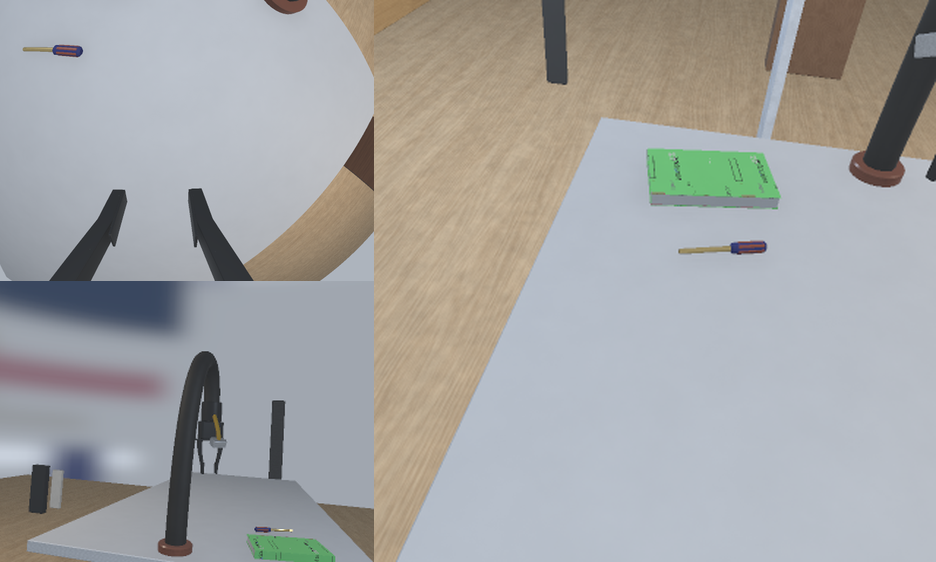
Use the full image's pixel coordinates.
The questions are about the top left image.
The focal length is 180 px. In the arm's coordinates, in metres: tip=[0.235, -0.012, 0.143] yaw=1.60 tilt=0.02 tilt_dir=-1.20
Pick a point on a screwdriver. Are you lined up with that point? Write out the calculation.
Screwdriver: pixel (59, 50)
Spot straight below the gripper: (165, 123)
Gap right in the image ≈ -0.154 m
Gap up in the image ≈ 0.130 m
Image right, in the arm's axes = (cos(yaw), sin(yaw)) = (cos(1.60), sin(1.60)) = (-0.029, 1.000)
Image up, in the arm's axes = (-sin(yaw), cos(yaw)) = (-1.000, -0.029)
Move = gap right × image right + gap up × image up = -0.154 × (-0.029, 1.000) + 0.130 × (-1.000, -0.029) = (-0.126, -0.158) m
Goal = tip + move = (0.235, -0.012) + (-0.126, -0.158) = (0.109, -0.170) m
Distance to move = √((-0.126)² + (-0.158)²) = 0.202 m
Lined up (within 0.02 m)? 0.202 ≥ 0.02, so no
